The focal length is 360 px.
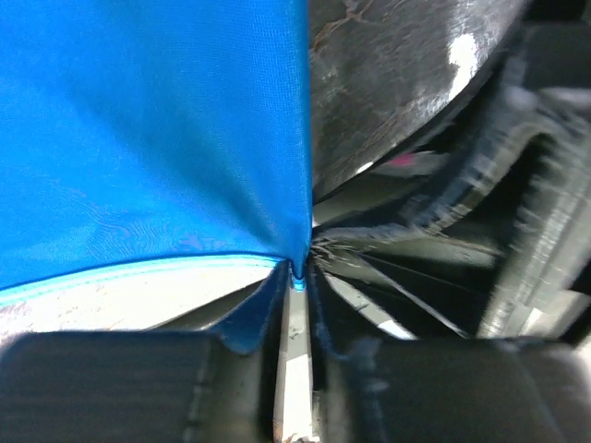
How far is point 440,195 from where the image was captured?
0.083m

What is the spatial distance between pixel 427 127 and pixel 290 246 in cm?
7.0

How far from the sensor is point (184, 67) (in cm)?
9.5

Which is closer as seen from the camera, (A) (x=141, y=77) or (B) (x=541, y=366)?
(B) (x=541, y=366)

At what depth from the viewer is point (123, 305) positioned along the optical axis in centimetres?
18.5

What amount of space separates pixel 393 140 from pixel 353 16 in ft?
0.184

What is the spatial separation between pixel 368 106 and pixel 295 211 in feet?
0.155

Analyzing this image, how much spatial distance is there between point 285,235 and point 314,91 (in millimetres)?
58

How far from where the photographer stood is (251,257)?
0.167 meters

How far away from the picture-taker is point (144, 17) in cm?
8.4

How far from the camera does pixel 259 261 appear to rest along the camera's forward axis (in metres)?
0.169

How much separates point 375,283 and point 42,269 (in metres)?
0.132

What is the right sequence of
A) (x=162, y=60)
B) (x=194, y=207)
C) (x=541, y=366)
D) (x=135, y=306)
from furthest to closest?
(x=135, y=306) → (x=194, y=207) → (x=162, y=60) → (x=541, y=366)

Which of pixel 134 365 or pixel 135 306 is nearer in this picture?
pixel 134 365

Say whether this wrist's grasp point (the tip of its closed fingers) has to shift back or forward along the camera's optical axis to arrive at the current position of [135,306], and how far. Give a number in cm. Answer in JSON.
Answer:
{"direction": "forward", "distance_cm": 4.0}

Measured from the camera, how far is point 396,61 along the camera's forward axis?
0.392ft

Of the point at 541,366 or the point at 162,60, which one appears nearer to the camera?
the point at 541,366

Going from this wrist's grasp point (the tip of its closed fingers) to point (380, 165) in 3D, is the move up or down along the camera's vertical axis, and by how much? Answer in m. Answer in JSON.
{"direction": "up", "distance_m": 0.039}

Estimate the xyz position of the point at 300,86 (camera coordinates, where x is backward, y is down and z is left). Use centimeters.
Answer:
(-10.5, -4.0, 0.0)

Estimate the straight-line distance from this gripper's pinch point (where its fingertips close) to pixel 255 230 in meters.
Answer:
0.024

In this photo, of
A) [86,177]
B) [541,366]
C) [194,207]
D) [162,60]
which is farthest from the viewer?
[194,207]

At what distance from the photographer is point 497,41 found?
0.409 ft

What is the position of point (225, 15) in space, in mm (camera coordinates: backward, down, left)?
(-87, -51, 18)

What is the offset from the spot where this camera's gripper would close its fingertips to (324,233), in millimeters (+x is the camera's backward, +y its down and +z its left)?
(19, -15, -10)

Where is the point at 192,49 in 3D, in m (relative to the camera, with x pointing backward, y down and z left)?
(-0.092, -0.045, 0.028)

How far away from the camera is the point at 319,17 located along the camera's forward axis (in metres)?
0.101

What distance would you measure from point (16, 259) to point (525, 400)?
0.549ft
